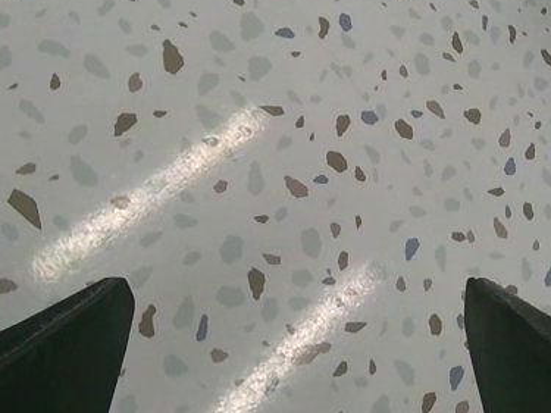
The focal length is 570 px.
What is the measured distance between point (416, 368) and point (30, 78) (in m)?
0.33

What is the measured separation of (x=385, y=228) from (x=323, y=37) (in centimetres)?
15.7

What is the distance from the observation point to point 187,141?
389mm

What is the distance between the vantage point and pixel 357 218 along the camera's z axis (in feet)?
1.39

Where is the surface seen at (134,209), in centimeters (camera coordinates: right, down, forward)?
(-8.7, 0.2, 36.7)

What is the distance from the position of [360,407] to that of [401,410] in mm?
34

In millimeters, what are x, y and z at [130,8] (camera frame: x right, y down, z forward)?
(-98, -134, 393)

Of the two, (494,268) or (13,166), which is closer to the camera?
(13,166)

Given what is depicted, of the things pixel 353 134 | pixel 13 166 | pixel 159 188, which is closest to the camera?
pixel 13 166

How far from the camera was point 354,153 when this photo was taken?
435 millimetres

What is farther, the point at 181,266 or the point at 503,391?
the point at 181,266

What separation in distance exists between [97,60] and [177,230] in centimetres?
12.1

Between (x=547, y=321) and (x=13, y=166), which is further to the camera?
(x=13, y=166)

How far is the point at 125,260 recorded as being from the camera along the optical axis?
14.12 inches

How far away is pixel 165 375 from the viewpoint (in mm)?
353

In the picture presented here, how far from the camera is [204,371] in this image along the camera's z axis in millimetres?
362

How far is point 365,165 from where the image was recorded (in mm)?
436

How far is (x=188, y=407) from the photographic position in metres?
0.35

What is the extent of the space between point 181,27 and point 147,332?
208mm

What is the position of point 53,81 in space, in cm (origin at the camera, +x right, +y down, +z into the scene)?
(-13.7, -7.8, 36.5)

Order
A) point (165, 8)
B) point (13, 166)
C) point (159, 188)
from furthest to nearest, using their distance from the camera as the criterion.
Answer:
point (165, 8), point (159, 188), point (13, 166)

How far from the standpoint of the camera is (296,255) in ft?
1.31

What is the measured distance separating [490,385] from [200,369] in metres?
0.26
